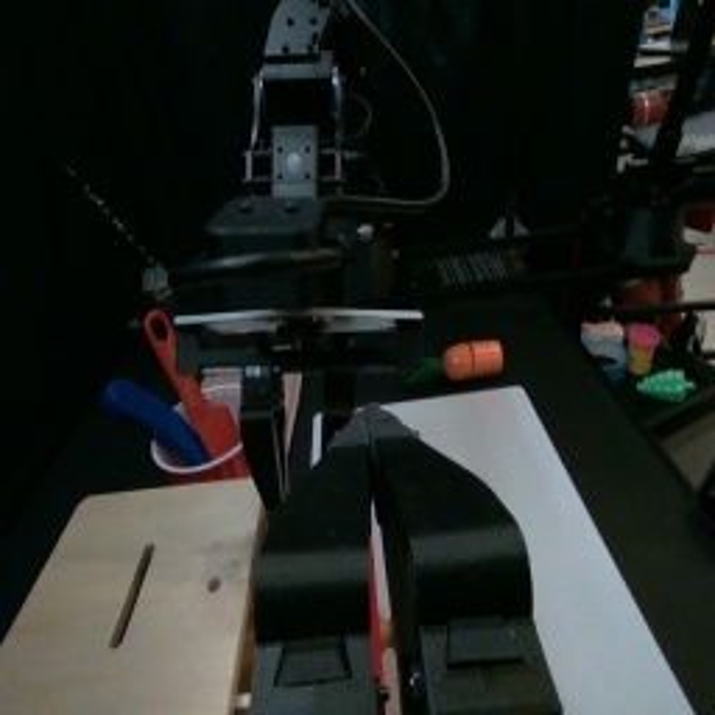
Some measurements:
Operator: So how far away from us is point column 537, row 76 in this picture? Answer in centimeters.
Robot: Approximately 75.5 cm
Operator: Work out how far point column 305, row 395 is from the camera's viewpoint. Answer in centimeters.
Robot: Approximately 57.7 cm
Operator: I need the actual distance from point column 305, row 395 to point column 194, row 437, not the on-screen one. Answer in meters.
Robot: Approximately 0.207 m
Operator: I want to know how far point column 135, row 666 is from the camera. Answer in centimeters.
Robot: Approximately 22.8 cm
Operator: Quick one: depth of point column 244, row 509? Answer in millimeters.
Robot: Approximately 296 mm
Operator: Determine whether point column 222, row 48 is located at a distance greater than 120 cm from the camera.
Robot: No
